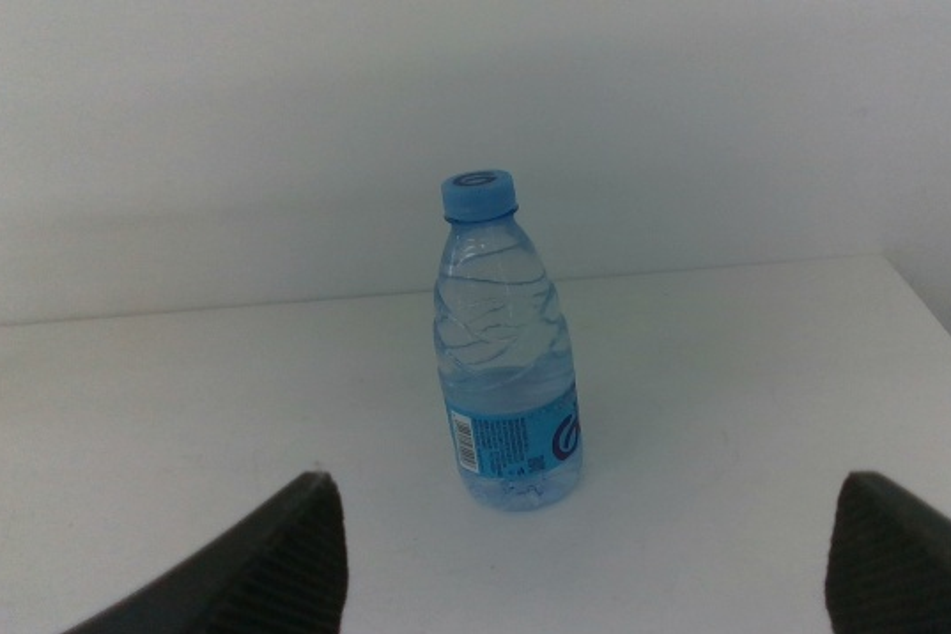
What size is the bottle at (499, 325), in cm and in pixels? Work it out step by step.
Actual size ≈ 16.0 cm
Opposite edges: (478, 173), (526, 509)
Size in pixels = sqrt((526 - 478)^2 + (509 - 173)^2) = 339 px
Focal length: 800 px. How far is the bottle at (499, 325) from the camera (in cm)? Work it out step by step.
Depth = focal length * actual size / size in pixels = 800 * 16.0 / 339 = 37.8 cm
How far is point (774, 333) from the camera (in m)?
0.53
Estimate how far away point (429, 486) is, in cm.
42.1
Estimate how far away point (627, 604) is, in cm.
33.2
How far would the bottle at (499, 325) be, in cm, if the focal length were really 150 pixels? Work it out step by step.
Depth = focal length * actual size / size in pixels = 150 * 16.0 / 339 = 7.1 cm
